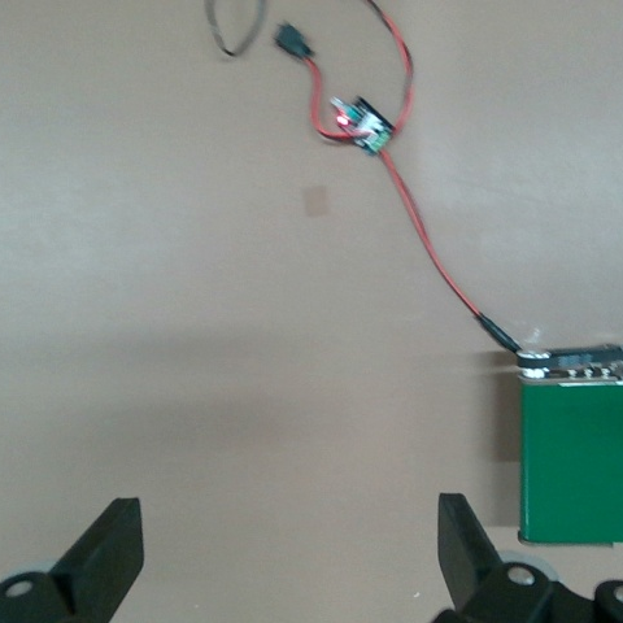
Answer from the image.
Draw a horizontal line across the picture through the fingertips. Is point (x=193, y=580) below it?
yes
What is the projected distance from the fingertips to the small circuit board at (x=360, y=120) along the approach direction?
34.7 cm
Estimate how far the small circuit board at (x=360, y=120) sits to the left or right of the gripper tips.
right: 4.4 cm
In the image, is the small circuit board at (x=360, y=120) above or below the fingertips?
above
